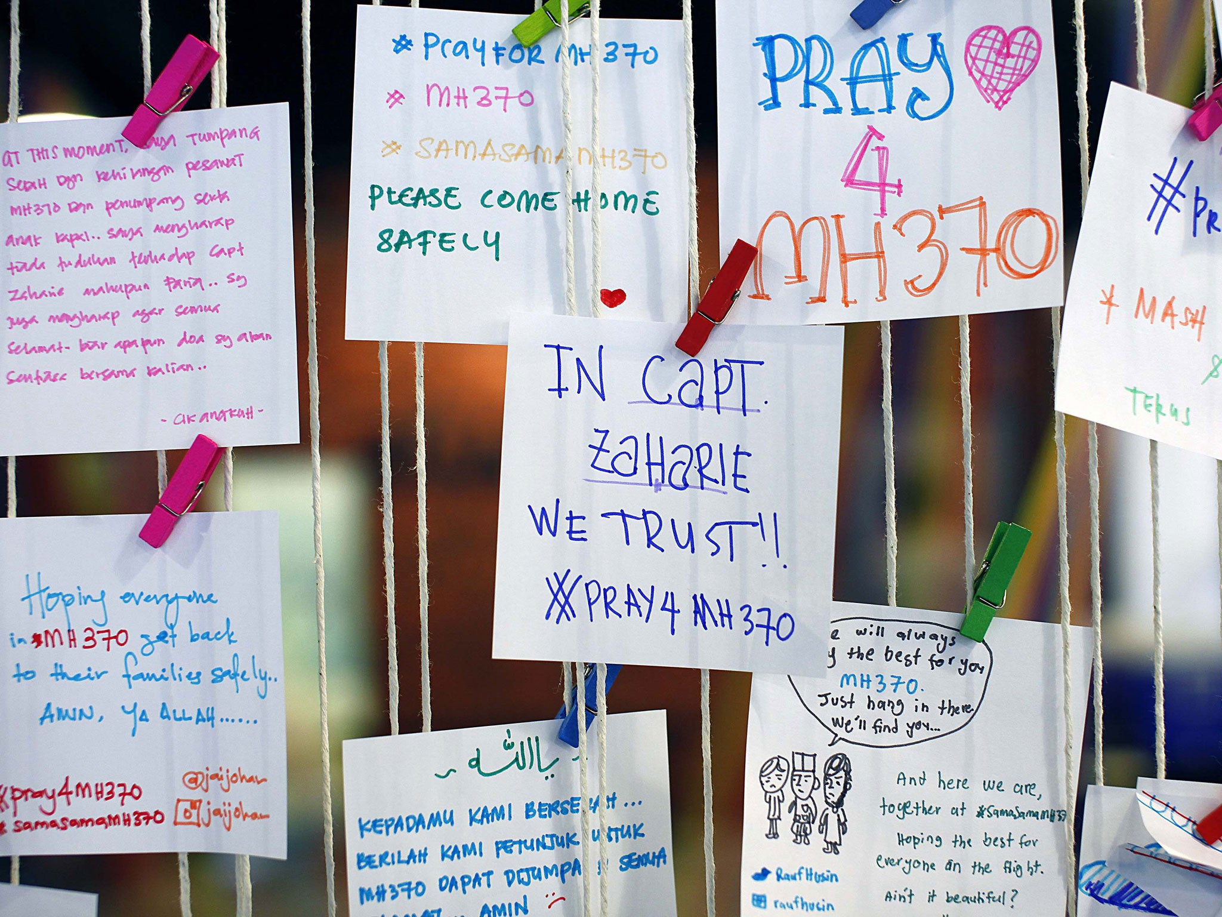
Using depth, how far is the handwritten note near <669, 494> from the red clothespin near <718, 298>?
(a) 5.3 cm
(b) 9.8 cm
a
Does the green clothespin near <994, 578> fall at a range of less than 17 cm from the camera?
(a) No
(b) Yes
a
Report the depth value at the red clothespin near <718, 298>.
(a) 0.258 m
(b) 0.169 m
a
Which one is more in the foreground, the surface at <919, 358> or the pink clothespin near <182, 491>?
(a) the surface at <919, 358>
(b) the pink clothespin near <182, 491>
b
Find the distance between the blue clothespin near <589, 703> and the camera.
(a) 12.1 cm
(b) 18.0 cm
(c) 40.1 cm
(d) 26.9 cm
d
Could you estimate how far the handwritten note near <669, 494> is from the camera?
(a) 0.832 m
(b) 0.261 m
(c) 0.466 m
b
